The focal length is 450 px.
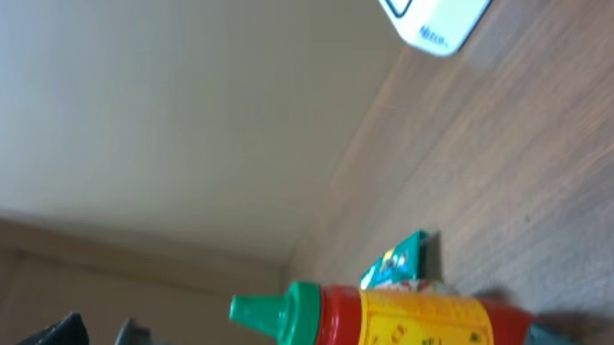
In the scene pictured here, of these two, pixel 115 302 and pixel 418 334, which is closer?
pixel 418 334

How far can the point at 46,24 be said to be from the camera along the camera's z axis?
0.658m

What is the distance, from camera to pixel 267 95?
28.83 inches

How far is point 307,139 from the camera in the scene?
806 mm

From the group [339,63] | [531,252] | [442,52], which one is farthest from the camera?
[339,63]

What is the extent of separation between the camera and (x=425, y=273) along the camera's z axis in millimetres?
418

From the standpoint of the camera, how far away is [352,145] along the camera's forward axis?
79.4 centimetres

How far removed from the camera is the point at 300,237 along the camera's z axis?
40.84 inches

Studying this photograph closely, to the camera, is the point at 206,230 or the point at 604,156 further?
the point at 206,230

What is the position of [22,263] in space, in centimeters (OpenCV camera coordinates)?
(-65.9, 21.1, 103.2)

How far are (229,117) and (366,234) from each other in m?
0.322

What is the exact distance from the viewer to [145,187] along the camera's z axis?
93.6 centimetres

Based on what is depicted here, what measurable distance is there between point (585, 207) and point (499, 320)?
0.082 m

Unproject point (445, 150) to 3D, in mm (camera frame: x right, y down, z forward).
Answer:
(136, -21, 443)

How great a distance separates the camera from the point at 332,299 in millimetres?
226

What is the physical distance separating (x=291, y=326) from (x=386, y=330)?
0.047 meters

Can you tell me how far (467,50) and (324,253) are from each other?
0.457 m

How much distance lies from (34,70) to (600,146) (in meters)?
0.784

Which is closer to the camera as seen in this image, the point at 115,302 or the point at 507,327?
the point at 507,327

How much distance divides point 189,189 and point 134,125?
190 millimetres

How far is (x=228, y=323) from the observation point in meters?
1.051

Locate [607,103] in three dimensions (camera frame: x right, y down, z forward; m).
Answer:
(0.173, -0.040, 0.258)

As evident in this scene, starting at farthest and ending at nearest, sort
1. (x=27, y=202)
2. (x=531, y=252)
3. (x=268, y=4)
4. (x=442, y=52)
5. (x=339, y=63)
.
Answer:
(x=27, y=202) → (x=339, y=63) → (x=268, y=4) → (x=442, y=52) → (x=531, y=252)
